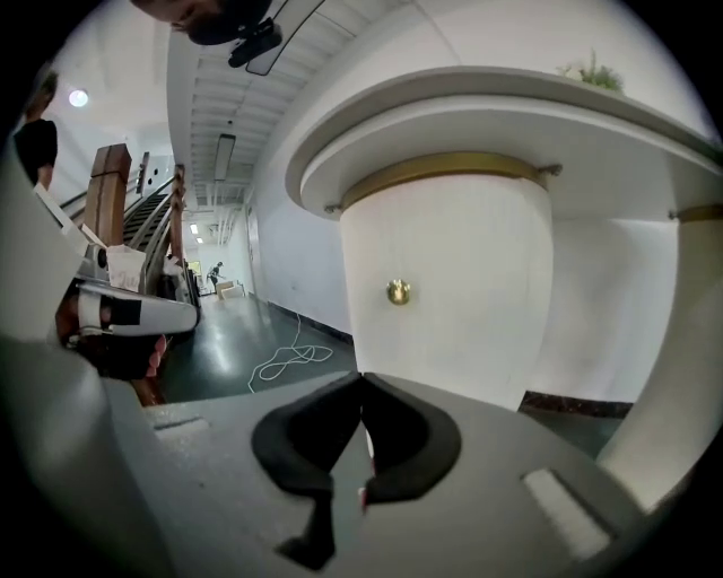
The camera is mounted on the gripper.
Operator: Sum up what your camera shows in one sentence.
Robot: A wide fisheye view shows a black gripper in front of a white cabinet-like piece with a brass knob, beside a corridor and a staircase.
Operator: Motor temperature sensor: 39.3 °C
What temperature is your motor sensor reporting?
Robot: My motor sensor reports 39.3 °C.
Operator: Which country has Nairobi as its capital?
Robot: Kenya
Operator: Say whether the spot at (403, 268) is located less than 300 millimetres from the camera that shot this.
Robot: yes
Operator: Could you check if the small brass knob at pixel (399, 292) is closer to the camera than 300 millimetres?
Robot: yes
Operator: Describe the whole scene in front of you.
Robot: A black two-fingered gripper points towards a white curved piece of furniture with a round brass knob and gold trim. To the left, a long corridor with a dark shiny floor and a loose white cable stretches away past a staircase. A person in a dark top stands at the far left, and some greenery shows at the upper right.
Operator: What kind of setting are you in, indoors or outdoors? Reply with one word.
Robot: Indoors
